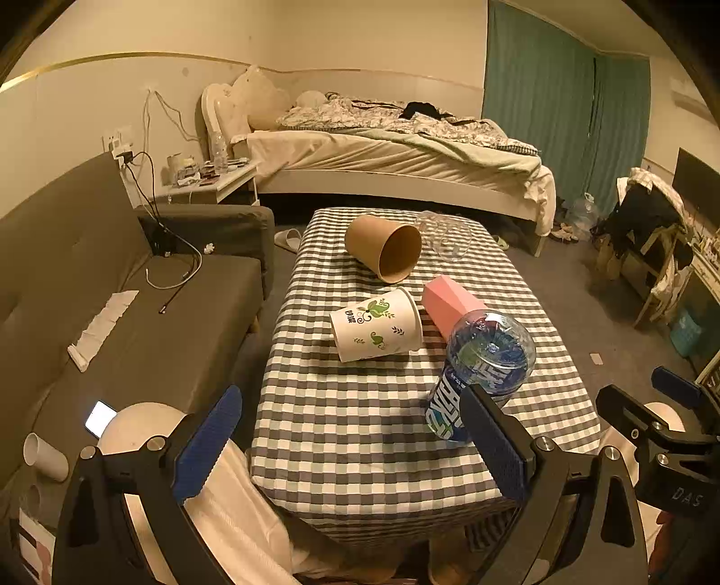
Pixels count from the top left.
Q1. Find the depth of the white paper cup at (376, 331). Use millimeters.
A1. ~260 mm

Q2. The spot at pixel (354, 384) — depth? Use millimeters.
A2. ~272 mm

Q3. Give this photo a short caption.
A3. Cups on a table in a bedroom

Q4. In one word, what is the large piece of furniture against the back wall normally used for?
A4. Sleeping

Q5. Guess how far the spot at pixel (286, 196) is from the lens. Use millimeters.
A5. ~1696 mm

Q6. Quick one: the spot at pixel (151, 158) or the spot at pixel (398, 93), which is farther out from the camera?
A6. the spot at pixel (398, 93)

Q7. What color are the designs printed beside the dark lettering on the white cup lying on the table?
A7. Green

